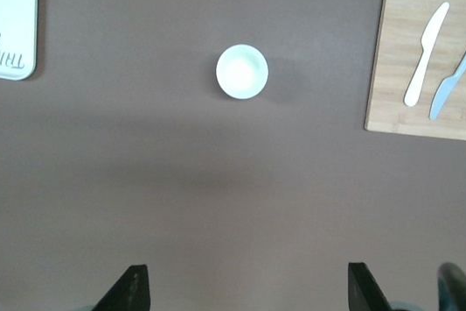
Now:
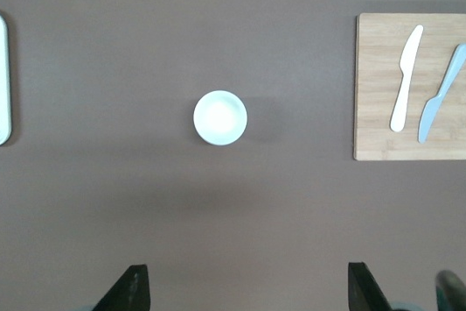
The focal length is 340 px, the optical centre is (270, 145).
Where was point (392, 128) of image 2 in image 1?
[406, 102]
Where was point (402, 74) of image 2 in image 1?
[422, 49]
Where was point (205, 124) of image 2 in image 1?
[226, 76]
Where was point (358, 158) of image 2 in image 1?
[369, 128]
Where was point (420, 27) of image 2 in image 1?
[446, 4]
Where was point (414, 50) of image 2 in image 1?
[437, 27]
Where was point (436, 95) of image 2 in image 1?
[453, 74]
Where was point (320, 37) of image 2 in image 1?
[346, 4]
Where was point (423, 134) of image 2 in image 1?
[435, 112]
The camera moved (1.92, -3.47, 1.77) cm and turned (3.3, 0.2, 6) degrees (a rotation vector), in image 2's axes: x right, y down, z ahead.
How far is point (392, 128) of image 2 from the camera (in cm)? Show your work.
Match in image 1: (406, 102)
Lens distortion: small
Without the rotation = (406, 102) rotated by (-3.3, -0.2, -6) degrees = (400, 108)
Shift in y = 108 − 128 = -20 px
Pixels from centre = 108 − 145 = -37 px
Depth = (focal length × move down − pixels from centre × move ahead) / shift = (340 × (-3.47) − (-37) × 1.77) / (-20) = (-1179.8 − (-65.49)) / (-20) = -1114.31 / (-20) = 55.7 cm
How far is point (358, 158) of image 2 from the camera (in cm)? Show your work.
Match in image 1: (369, 128)
Lens distortion: small
Without the rotation = (369, 128) rotated by (-3.3, -0.2, -6) degrees = (366, 137)
Shift in y = 137 − 158 = -21 px
Pixels from centre = 137 − 145 = -8 px
Depth = (focal length × move down − pixels from centre × move ahead) / shift = (340 × (-3.47) − (-8) × 1.77) / (-21) = (-1179.8 − (-14.16)) / (-21) = -1165.64 / (-21) = 55.5 cm
